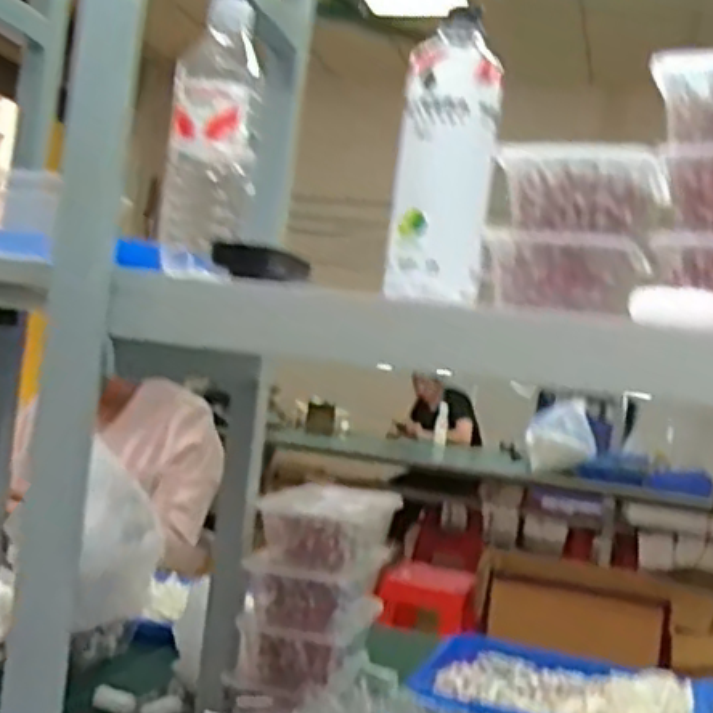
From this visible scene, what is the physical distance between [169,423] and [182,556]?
0.291m

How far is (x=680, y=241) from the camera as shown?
0.644m

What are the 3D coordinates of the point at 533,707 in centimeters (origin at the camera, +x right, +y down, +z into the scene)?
(20.3, 40.2, 103.7)

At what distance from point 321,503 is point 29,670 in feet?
1.375

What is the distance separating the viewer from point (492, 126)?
2.099 ft

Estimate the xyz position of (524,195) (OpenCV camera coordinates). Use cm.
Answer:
(13.1, -12.6, 70.3)

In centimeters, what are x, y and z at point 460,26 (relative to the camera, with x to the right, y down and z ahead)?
(7.6, -24.2, 66.3)

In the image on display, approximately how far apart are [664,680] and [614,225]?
0.717m

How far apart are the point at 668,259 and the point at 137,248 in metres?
0.389

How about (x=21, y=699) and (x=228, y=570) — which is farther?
(x=228, y=570)

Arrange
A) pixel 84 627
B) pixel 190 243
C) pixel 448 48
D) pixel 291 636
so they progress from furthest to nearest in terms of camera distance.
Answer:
1. pixel 84 627
2. pixel 291 636
3. pixel 190 243
4. pixel 448 48

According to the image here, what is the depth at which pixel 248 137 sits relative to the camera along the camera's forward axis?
0.722 metres

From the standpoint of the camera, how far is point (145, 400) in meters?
1.716

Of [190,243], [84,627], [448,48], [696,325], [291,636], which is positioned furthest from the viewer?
[84,627]

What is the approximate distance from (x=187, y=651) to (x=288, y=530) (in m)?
0.200

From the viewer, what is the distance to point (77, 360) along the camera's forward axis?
65.0 centimetres

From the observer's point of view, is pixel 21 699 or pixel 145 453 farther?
pixel 145 453

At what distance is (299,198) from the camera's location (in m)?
2.547

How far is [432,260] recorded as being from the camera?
621 millimetres

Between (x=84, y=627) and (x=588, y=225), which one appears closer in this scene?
(x=588, y=225)

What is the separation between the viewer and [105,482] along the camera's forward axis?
1.106 metres

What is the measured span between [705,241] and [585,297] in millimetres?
95

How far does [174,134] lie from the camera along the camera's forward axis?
0.718m
